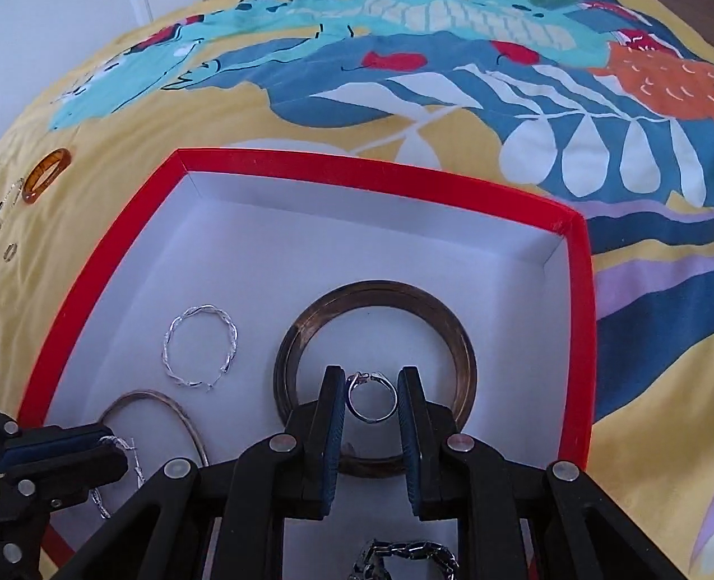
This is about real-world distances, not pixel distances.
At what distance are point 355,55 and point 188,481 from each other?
1.145 feet

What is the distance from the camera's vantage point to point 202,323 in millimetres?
147

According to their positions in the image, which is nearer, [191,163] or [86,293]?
[86,293]

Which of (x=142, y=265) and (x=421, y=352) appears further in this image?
(x=142, y=265)

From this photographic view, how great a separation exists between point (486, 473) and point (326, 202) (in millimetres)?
133

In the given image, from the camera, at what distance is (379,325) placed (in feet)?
0.454

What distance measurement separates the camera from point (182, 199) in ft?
0.568

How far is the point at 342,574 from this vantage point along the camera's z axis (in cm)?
9.1

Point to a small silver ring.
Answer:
[372,403]

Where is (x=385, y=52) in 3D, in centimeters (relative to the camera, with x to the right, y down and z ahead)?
(2.6, -23.3, 28.1)

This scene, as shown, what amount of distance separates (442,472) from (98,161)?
0.347 m

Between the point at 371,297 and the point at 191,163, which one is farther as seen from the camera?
the point at 191,163

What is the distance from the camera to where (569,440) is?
0.083 metres

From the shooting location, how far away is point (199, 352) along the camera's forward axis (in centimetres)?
13.9

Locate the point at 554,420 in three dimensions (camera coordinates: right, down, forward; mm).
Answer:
(64, 43, 94)

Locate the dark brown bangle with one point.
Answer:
(375, 300)

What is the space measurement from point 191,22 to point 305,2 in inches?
9.74

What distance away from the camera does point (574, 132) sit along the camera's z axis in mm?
193

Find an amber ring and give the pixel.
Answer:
(47, 174)

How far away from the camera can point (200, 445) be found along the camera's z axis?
117mm
